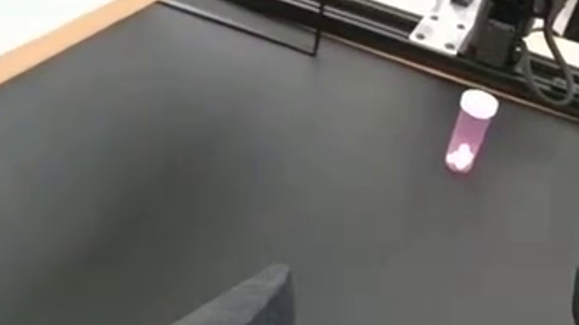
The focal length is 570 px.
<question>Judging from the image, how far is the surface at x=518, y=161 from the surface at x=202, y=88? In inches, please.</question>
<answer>10.9 inches</answer>
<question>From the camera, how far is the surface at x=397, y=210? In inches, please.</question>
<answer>15.8 inches</answer>
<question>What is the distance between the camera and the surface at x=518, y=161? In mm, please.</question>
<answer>460 millimetres</answer>
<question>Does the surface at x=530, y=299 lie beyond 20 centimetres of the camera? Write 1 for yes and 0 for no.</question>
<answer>1</answer>
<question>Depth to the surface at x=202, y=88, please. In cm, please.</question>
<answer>50.6 centimetres</answer>
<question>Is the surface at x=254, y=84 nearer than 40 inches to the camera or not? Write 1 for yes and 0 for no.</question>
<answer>1</answer>
